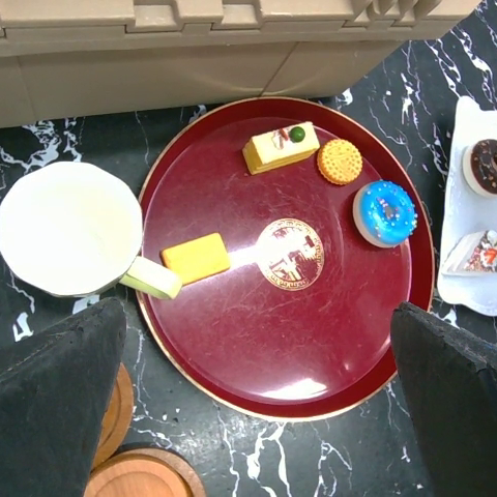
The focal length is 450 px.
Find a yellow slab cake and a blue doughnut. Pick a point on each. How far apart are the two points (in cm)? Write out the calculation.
Yellow slab cake: pixel (285, 145), depth ≈ 41.2 cm
Blue doughnut: pixel (385, 214), depth ≈ 44.4 cm
Difference in the image plane ≈ 11.8 cm
Depth difference = 44.4 - 41.2 = 3.2 cm
Distance = √(difference in the image plane² + depth difference²) = √(11.8² + 3.2²) = 12.2 cm
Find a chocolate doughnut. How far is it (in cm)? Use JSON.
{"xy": [492, 166], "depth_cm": 50.4}
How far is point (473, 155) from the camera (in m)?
0.503
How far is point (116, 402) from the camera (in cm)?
35.5
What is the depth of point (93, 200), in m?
0.276
